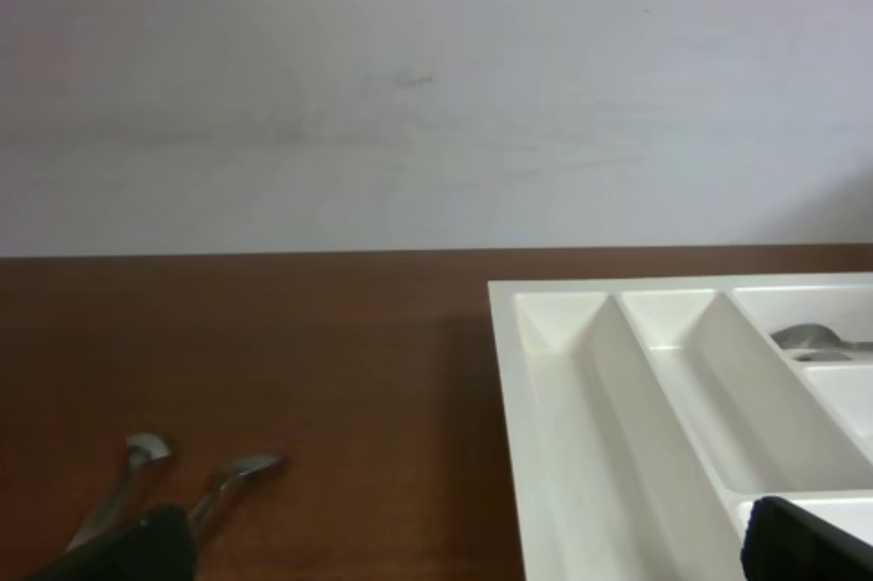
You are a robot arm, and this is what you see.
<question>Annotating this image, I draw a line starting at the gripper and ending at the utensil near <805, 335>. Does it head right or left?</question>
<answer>right</answer>
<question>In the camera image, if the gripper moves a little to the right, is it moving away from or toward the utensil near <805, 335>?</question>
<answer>toward</answer>
